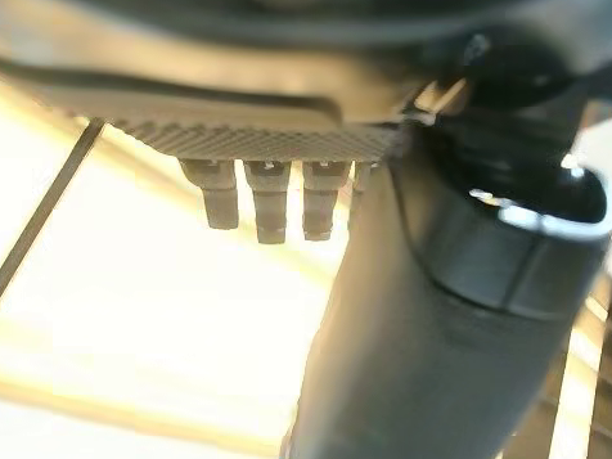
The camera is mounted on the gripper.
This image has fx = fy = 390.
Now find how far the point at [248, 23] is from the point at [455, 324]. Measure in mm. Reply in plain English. Around 50 millimetres.
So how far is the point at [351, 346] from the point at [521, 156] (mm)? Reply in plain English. They're about 42 millimetres apart.
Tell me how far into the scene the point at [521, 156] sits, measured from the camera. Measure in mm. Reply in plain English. Somewhere near 52 millimetres.
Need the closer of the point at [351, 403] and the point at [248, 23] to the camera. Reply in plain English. That would be the point at [248, 23].
